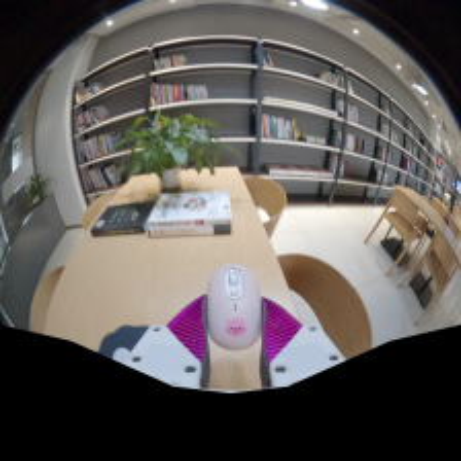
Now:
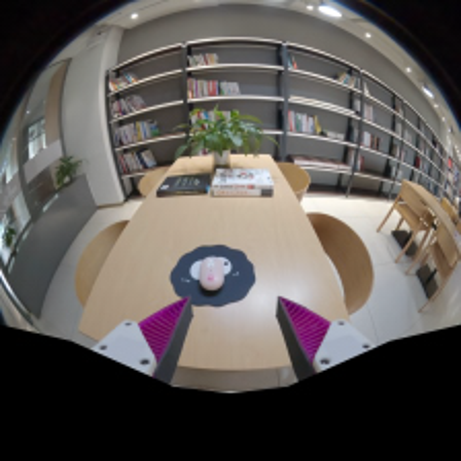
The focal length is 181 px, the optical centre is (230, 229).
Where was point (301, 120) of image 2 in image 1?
[277, 124]
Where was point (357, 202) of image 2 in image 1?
[340, 211]
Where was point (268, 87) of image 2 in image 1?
[240, 89]
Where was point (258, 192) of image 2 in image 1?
[209, 229]
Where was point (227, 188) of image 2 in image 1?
[167, 226]
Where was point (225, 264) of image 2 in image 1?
hidden
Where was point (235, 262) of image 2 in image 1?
hidden
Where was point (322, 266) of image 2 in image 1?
hidden
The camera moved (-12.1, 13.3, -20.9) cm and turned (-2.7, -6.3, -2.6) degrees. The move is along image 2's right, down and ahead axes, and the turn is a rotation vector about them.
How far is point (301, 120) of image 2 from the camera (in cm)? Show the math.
In image 1: (277, 124)
Lens distortion: too large to triangulate
Estimated depth ≈ 179.5 cm
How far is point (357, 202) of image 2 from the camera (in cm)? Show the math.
In image 1: (340, 211)
Lens distortion: too large to triangulate
Estimated depth ≈ 223.4 cm
